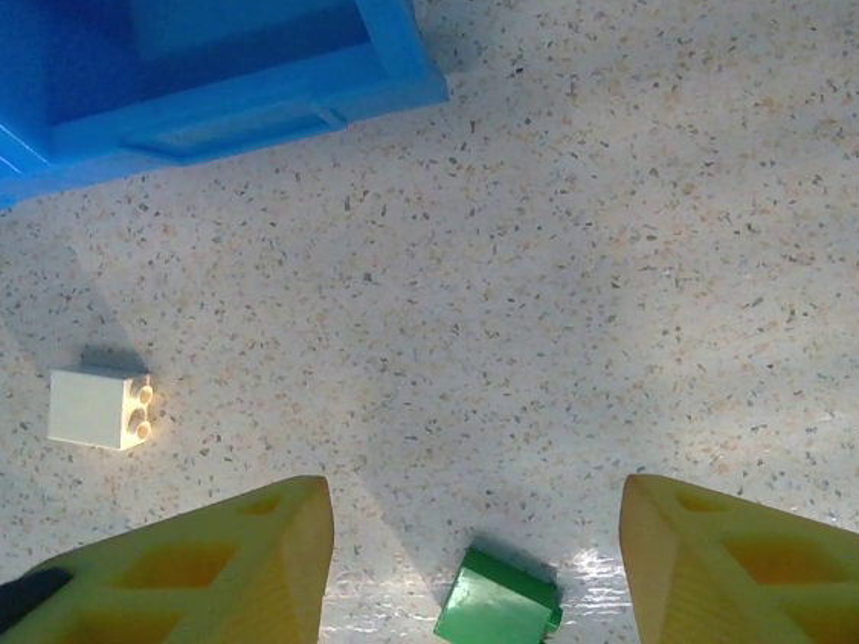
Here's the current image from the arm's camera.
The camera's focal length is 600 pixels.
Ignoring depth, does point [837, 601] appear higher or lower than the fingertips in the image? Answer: lower
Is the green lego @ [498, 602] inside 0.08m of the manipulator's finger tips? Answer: no
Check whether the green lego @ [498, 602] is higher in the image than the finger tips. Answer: no
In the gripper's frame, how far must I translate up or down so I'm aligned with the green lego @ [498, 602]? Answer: down by 0.136m
